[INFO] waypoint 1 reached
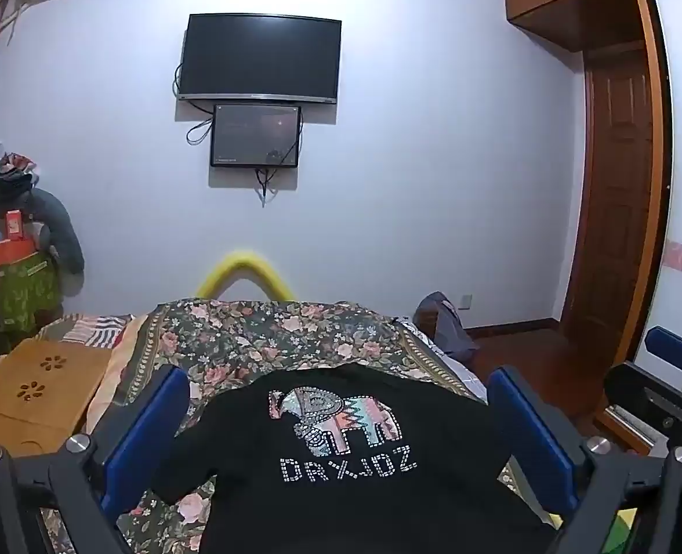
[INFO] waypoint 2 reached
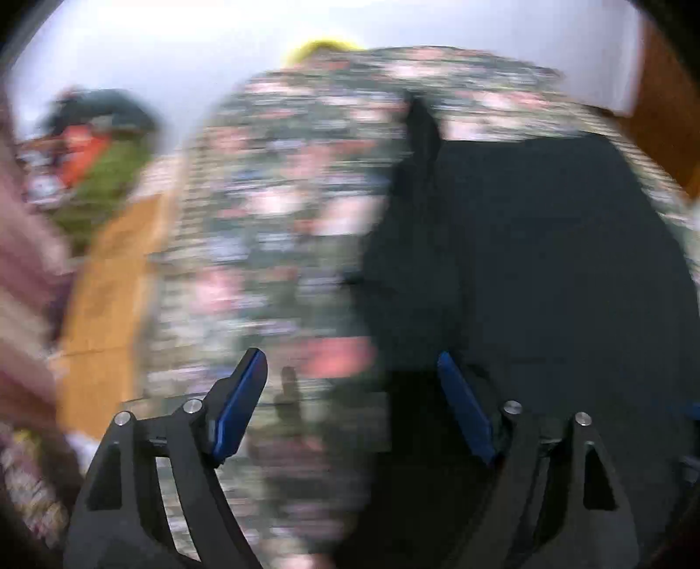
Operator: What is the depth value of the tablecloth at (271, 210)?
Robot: 0.31 m.
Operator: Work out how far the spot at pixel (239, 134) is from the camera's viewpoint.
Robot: 0.35 m.
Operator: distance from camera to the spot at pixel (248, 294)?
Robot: 0.27 m.
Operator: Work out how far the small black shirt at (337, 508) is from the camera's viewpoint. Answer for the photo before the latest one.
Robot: 0.34 m.
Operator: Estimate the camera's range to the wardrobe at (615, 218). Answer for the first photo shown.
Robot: 1.72 m.
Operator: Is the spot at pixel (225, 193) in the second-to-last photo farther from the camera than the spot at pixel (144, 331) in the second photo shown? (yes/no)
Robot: Yes.
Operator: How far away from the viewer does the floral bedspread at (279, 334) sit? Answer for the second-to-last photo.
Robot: 0.94 m.
